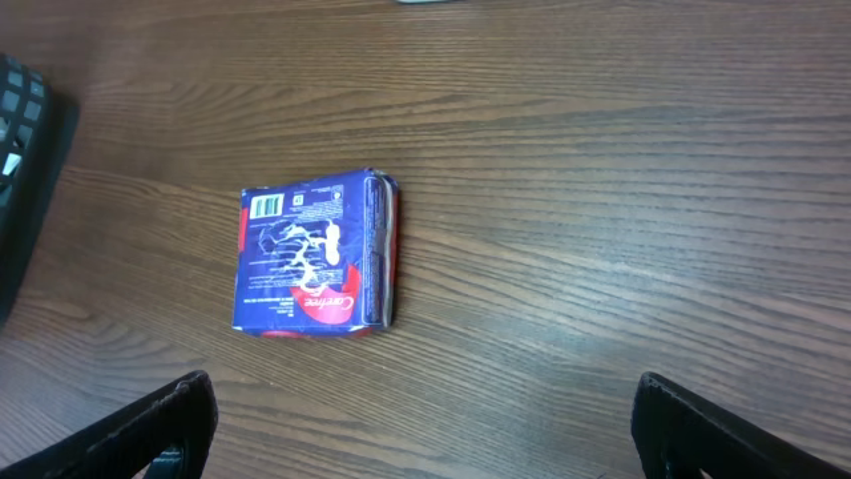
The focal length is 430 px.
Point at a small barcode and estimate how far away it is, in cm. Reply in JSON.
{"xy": [267, 205], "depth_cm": 34.7}
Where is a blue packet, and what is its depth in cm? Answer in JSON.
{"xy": [317, 224], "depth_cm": 32.4}
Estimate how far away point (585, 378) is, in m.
0.292
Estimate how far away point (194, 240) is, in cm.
45.1
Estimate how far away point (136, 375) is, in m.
0.442
